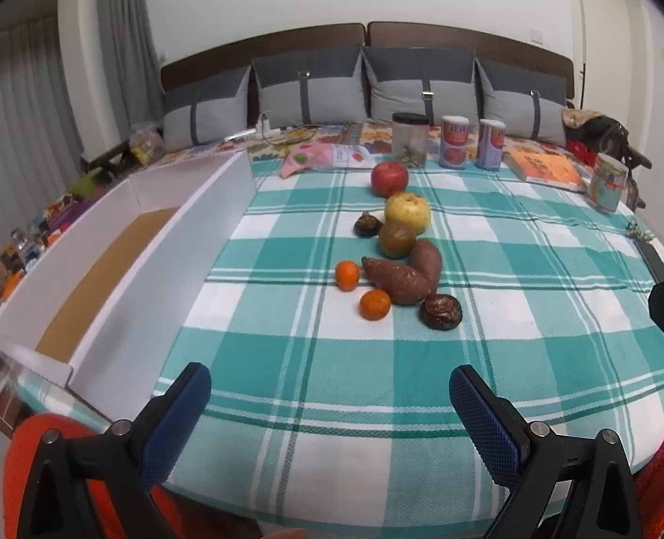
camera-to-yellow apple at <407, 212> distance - 37.9cm
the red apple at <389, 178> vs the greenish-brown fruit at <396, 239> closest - The greenish-brown fruit
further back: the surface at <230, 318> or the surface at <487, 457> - The surface at <230, 318>
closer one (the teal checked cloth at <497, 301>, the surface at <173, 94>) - The teal checked cloth at <497, 301>
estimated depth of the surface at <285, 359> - 26.8cm
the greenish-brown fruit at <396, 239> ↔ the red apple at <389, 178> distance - 17.2cm
